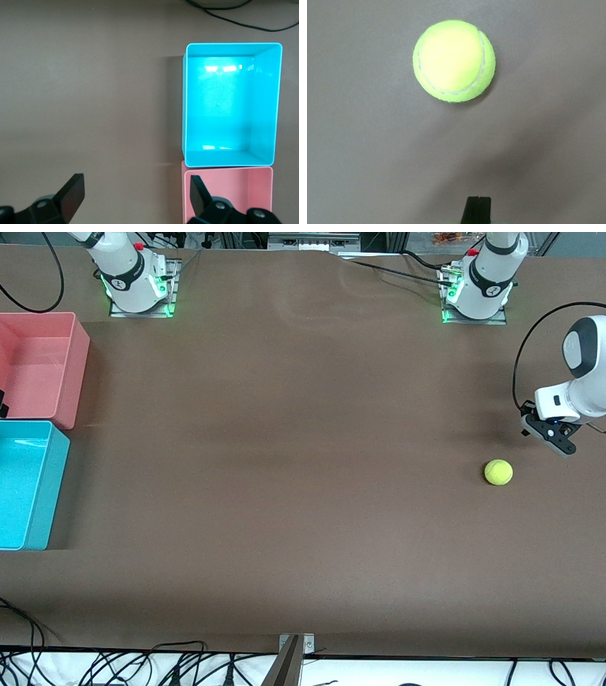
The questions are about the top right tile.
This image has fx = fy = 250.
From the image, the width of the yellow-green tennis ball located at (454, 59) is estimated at 2.5 inches.
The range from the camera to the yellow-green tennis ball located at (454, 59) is 7.1 inches.
